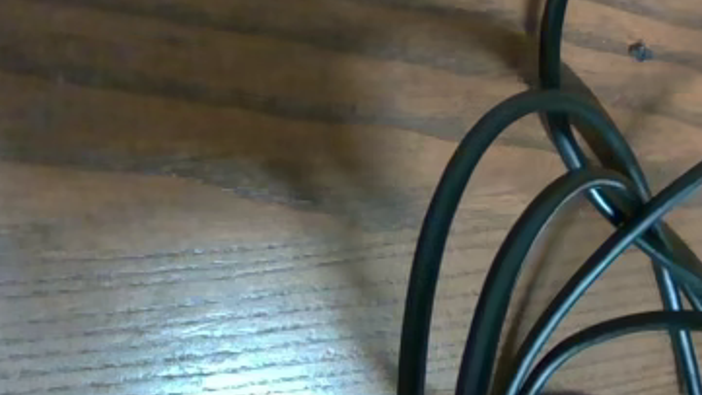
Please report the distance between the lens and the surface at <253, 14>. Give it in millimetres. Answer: 128 millimetres
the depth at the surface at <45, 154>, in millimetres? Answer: 124 millimetres
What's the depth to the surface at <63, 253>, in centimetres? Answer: 12.7 centimetres
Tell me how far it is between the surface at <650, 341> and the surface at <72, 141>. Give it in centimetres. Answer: 15.1 centimetres
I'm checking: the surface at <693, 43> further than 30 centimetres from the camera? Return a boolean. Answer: False
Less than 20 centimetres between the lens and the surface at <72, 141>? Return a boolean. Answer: True
